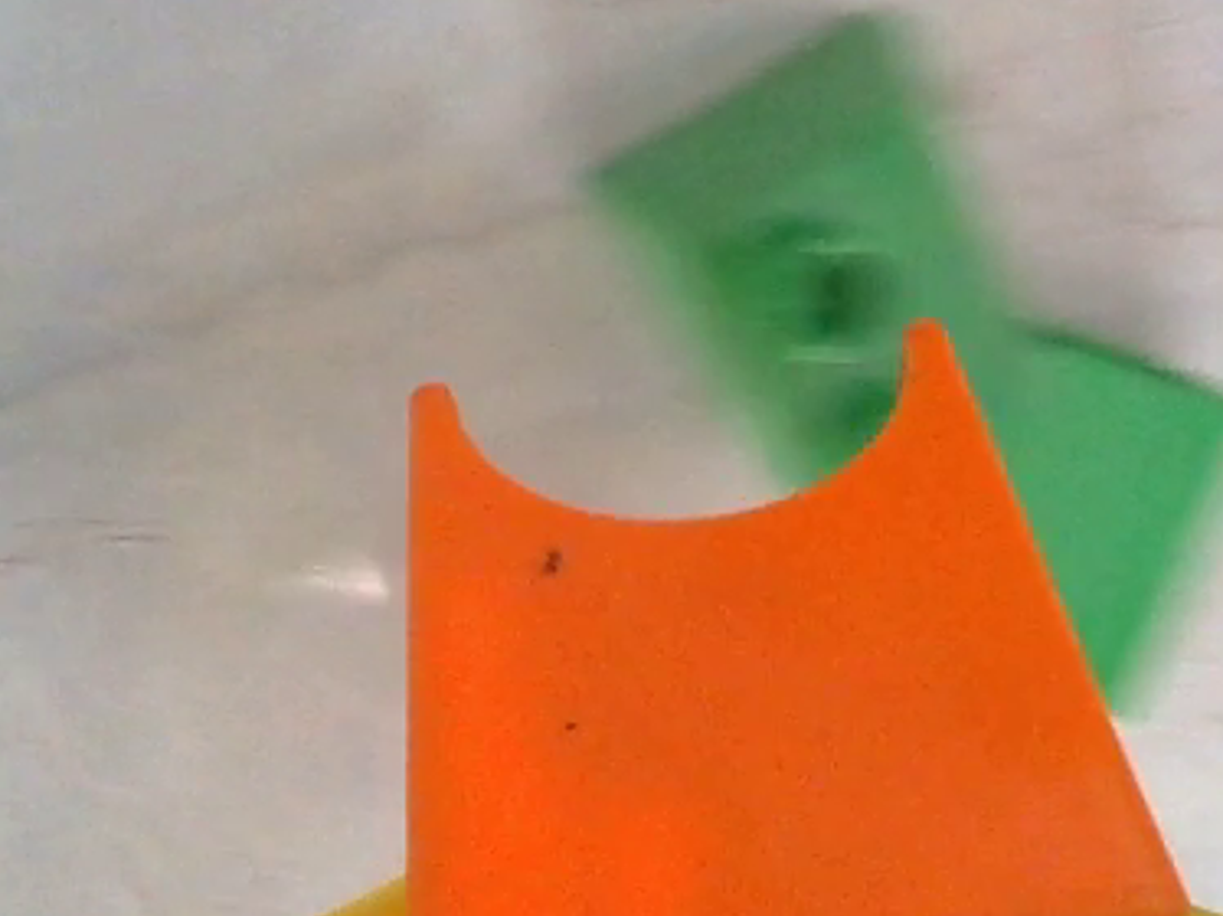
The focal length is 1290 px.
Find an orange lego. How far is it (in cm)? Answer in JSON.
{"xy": [792, 888], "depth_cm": 6.1}
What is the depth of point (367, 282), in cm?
11.2
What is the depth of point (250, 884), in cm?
12.8
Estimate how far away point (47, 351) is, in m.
0.104
